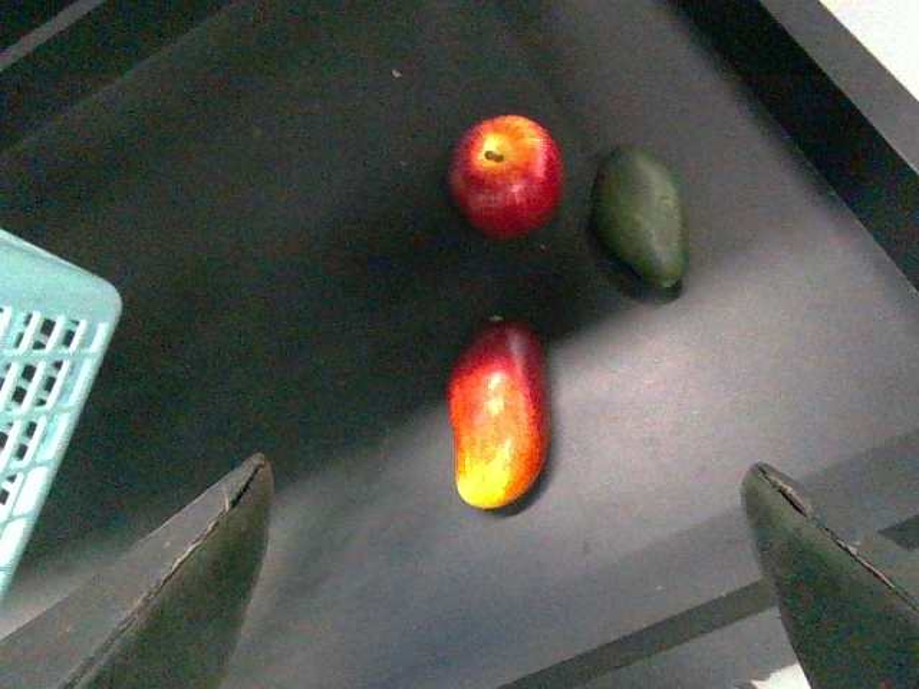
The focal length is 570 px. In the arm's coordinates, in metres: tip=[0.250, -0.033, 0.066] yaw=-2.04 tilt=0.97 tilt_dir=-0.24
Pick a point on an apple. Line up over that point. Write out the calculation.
Apple: pixel (506, 174)
Spot straight below the gripper: (613, 566)
Offset right in the picture ≈ -0.041 m
Offset up in the picture ≈ 0.236 m
Picture right, in the arm's axes = (cos(yaw), sin(yaw)) = (cos(-2.04), sin(-2.04)) = (-0.452, -0.892)
Picture up, in the arm's axes = (-sin(yaw), cos(yaw)) = (0.892, -0.452)
Move = offset right × picture right + offset up × picture up = -0.041 × (-0.452, -0.892) + 0.236 × (0.892, -0.452) = (0.229, -0.070) m
New position = tip + move = (0.250, -0.033) + (0.229, -0.070) = (0.479, -0.103) m
Length of the move = √(0.229² + (-0.070)²) = 0.239 m
Lined up already (within 0.02 m)? 0.239 ≥ 0.02, so no
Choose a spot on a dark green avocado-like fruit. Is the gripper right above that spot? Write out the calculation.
Dark green avocado-like fruit: pixel (639, 214)
Spot straight below the gripper: (613, 566)
Offset right in the picture ≈ 0.039 m
Offset up in the picture ≈ 0.206 m
Picture right, in the arm's axes = (cos(yaw), sin(yaw)) = (cos(-2.04), sin(-2.04)) = (-0.452, -0.892)
Picture up, in the arm's axes = (-sin(yaw), cos(yaw)) = (0.892, -0.452)
Move = offset right × picture right + offset up × picture up = 0.039 × (-0.452, -0.892) + 0.206 × (0.892, -0.452) = (0.166, -0.128) m
New position = tip + move = (0.250, -0.033) + (0.166, -0.128) = (0.416, -0.161) m
Length of the move = √(0.166² + (-0.128)²) = 0.210 m
Lined up (within 0.02 m)? 0.210 ≥ 0.02, so no
